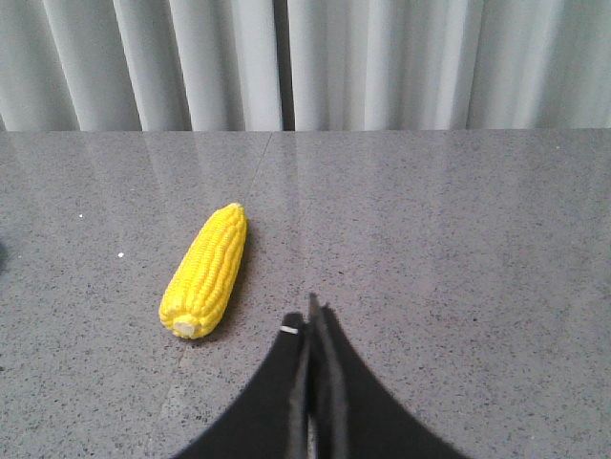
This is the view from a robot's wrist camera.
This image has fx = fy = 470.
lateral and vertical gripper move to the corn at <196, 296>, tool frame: Left 8.8 centimeters, then down 11.7 centimeters.
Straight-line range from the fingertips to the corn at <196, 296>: 27.0 centimeters.
